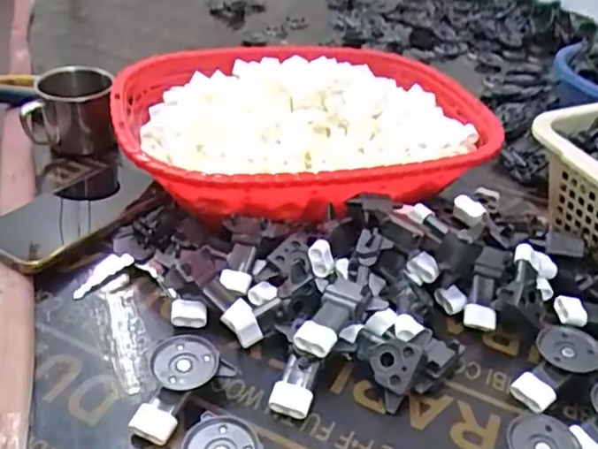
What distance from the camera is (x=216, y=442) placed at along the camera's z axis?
34.8 cm

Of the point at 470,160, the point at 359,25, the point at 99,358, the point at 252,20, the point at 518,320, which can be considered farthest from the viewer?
the point at 252,20

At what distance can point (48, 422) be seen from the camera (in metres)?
0.380

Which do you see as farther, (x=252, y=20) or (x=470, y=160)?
(x=252, y=20)

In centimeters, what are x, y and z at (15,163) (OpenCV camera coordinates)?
(-28.2, -6.1, 60.9)

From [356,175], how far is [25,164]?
34.7cm

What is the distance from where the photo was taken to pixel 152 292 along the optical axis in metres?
0.479

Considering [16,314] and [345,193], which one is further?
[345,193]

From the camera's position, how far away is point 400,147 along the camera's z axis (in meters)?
0.588

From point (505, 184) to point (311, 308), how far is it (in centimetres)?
34.7

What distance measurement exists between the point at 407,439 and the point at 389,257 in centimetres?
13.9

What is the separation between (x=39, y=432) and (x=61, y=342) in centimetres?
7.3

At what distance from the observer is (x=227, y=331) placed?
448 mm

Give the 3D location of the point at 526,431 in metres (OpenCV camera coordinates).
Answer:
(0.138, 0.126, 0.372)

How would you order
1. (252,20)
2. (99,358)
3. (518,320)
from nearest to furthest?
(99,358), (518,320), (252,20)

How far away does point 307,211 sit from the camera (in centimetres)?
51.9

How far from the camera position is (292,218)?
1.720 ft

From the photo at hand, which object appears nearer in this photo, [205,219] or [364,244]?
[364,244]

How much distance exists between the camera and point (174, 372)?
0.388 meters

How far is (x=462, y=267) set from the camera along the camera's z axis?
471mm

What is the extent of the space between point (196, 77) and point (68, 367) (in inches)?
12.57

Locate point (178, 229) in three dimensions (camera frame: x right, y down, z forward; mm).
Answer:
(-99, 4, 501)

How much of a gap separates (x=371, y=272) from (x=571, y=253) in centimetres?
17.5
